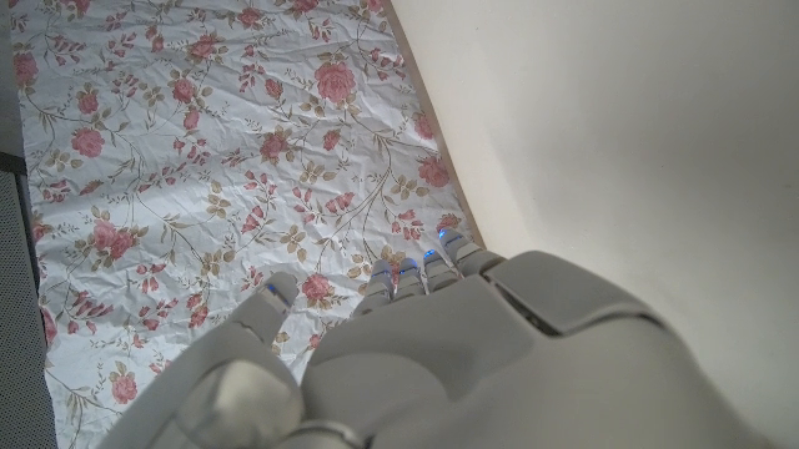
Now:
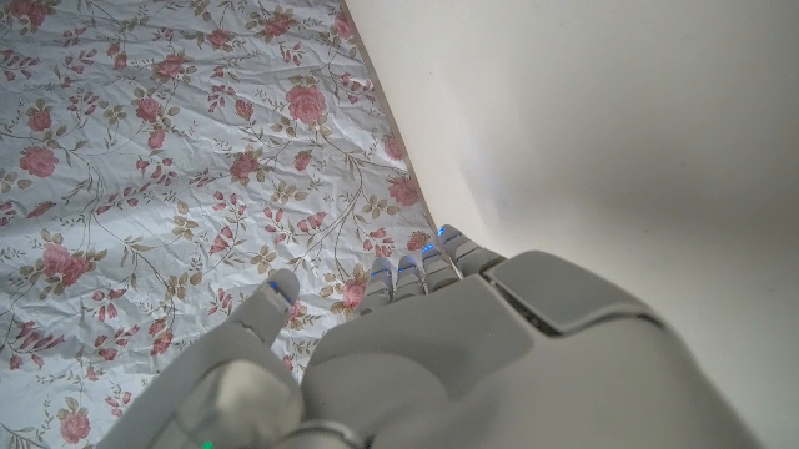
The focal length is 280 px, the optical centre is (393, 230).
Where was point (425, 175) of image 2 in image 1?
[458, 155]
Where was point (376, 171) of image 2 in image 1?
[405, 151]
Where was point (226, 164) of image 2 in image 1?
[257, 143]
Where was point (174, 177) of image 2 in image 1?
[208, 157]
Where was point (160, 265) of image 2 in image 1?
[196, 242]
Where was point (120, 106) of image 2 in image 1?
[158, 88]
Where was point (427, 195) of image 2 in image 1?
[460, 175]
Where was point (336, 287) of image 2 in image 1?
[364, 268]
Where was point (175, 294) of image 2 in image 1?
[210, 271]
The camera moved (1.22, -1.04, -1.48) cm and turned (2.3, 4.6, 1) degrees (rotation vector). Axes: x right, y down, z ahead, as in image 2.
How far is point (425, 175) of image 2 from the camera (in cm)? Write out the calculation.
In image 1: (458, 155)
Lens distortion: small
Without the rotation = (458, 155) rotated by (-2.3, -4.6, -1) degrees = (433, 167)
Disparity in x = 433 - 425 = 8 px, too small to triangulate
Depth: about 39.8 cm
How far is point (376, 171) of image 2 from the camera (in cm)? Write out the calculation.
In image 1: (405, 151)
Lens distortion: small
Without the rotation = (405, 151) rotated by (-2.3, -4.6, -1) degrees = (381, 163)
Disparity in y = 163 - 171 = -8 px, too small to triangulate
Depth: about 57.3 cm
